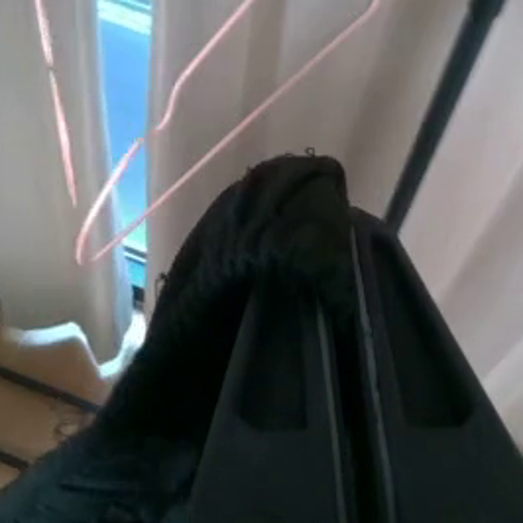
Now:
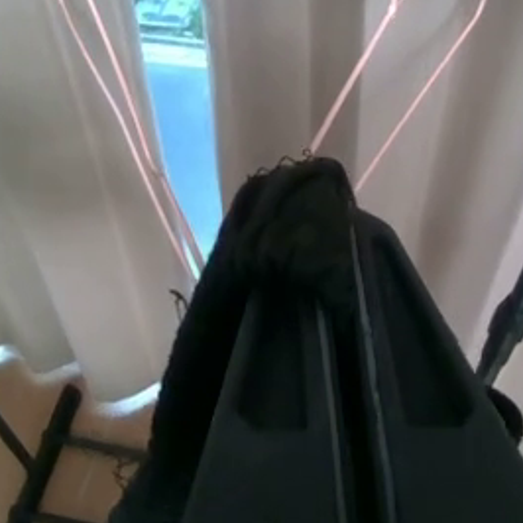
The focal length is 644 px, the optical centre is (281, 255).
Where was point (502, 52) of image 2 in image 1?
[410, 59]
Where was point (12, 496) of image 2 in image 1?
out of view
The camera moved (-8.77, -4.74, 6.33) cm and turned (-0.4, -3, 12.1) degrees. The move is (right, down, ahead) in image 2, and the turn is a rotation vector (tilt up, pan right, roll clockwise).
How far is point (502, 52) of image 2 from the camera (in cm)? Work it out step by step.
Match in image 1: (410, 59)
Lens distortion: small
Without the rotation = (410, 59) rotated by (0.4, 3, -12.1) degrees = (400, 26)
Parallax in x = 400 - 502 = -102 px
Pixels from centre = 400 - 281 = 119 px
Depth = (focal length · move right - pixels from centre · move ahead) / parallax = (644 · (-8.77) - 119 · 6.33) / (-102) = (-5647.88 - 753.27) / (-102) = -6401.15 / (-102) = 62.8 cm
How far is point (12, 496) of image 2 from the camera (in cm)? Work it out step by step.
Match in image 1: out of view, so can't triangulate
Depth by eye ≈ 130.6 cm
